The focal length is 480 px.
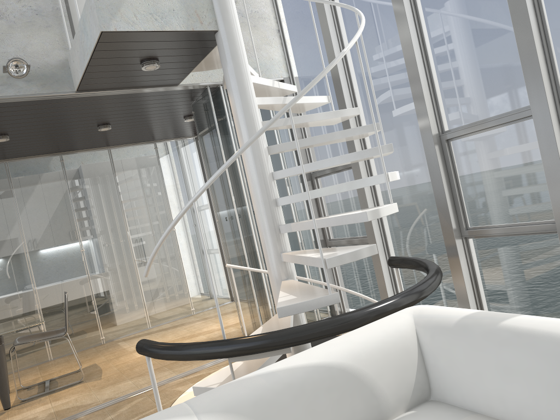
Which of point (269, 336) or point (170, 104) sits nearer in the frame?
point (269, 336)

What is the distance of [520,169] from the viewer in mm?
3314

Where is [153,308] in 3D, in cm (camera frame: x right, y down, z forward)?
(-185, 144, 711)

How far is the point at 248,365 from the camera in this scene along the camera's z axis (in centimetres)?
308

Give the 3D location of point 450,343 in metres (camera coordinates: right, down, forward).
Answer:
(0.72, 0.57, 2.05)

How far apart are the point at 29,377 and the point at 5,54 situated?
3763 mm

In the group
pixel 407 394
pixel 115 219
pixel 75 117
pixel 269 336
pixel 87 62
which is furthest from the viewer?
pixel 115 219

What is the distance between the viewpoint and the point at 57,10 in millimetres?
4216

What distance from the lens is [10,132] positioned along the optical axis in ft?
16.6

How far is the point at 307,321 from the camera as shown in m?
5.19

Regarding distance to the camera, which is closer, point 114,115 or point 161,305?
point 114,115

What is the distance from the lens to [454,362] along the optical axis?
6.65 feet

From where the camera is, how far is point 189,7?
3468mm

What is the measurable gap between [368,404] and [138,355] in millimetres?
4274

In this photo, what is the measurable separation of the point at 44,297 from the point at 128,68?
3.89 metres

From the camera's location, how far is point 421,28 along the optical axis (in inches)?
149

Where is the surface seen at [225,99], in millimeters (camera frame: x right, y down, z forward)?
(-561, -1141, 4997)

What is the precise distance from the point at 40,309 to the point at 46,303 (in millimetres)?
106

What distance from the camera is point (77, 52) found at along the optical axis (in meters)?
3.83

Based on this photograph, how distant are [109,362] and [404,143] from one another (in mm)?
4080

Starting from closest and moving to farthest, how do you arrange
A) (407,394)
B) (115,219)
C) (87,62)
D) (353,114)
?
1. (407,394)
2. (87,62)
3. (353,114)
4. (115,219)

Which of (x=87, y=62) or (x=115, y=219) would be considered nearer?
(x=87, y=62)

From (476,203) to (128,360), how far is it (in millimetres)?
4078
